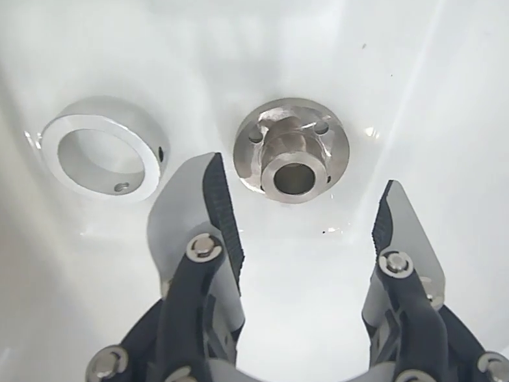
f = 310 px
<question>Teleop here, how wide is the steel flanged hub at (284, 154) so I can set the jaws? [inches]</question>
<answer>Roughly 2.2 inches.</answer>
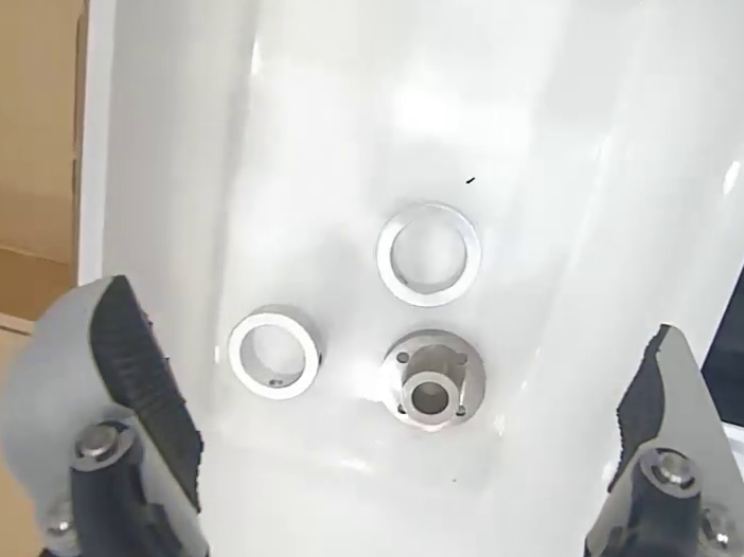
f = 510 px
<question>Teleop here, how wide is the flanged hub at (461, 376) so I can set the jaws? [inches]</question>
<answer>Roughly 2.2 inches.</answer>
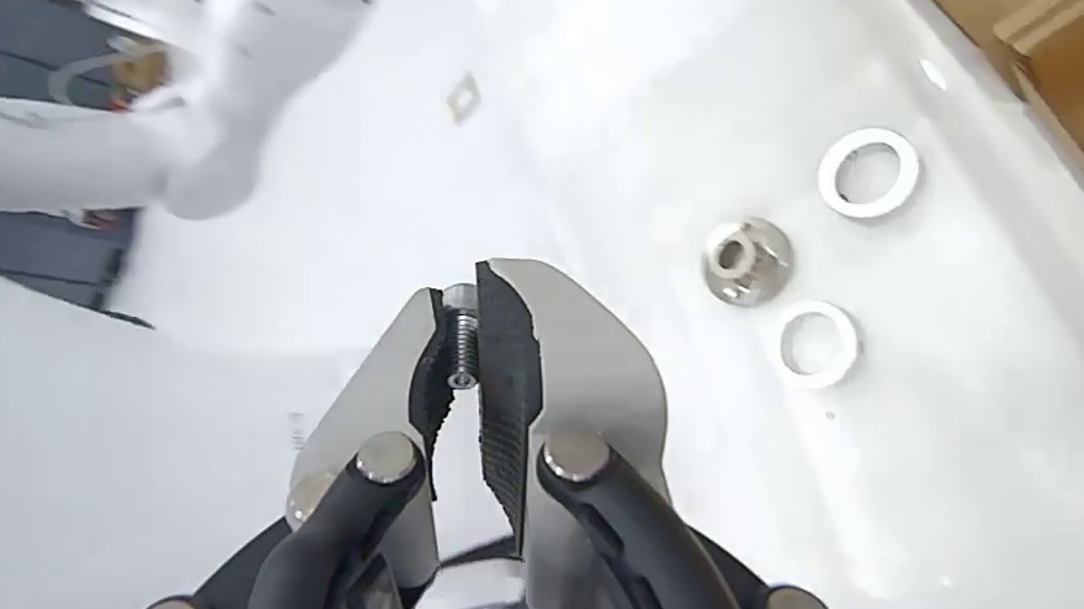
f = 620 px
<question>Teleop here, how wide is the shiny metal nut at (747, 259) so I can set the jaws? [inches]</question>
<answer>Roughly 2.1 inches.</answer>
